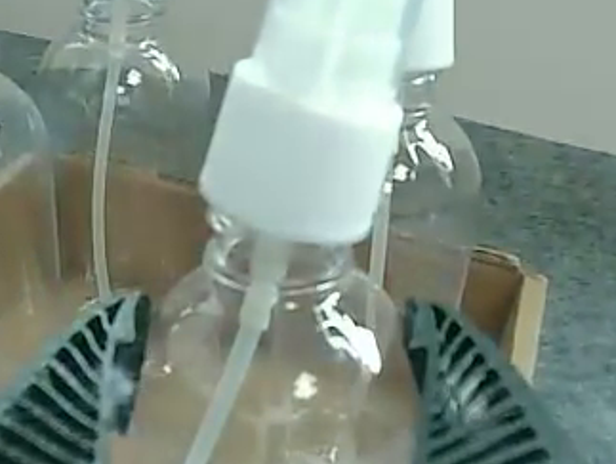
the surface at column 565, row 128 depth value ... 37.6 centimeters
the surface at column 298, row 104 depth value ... 9.5 centimeters
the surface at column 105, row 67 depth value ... 19.7 centimeters
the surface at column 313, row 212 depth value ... 10.0 centimeters
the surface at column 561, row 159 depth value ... 36.5 centimeters
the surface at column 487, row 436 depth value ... 9.7 centimeters
